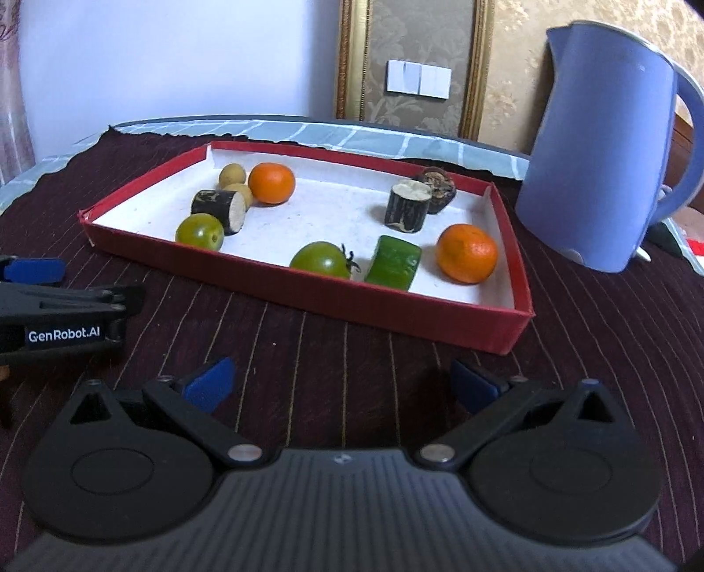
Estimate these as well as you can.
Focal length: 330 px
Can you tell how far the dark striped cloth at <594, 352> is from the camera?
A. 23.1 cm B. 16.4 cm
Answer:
B. 16.4 cm
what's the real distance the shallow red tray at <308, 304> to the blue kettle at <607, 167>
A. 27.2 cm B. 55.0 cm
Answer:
A. 27.2 cm
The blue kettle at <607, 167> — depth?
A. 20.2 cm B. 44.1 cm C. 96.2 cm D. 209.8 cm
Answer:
A. 20.2 cm
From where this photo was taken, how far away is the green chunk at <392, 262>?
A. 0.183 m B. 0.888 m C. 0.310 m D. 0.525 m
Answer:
A. 0.183 m
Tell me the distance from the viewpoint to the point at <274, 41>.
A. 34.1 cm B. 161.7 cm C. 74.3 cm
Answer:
C. 74.3 cm
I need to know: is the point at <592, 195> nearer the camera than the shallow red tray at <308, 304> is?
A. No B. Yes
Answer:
A. No
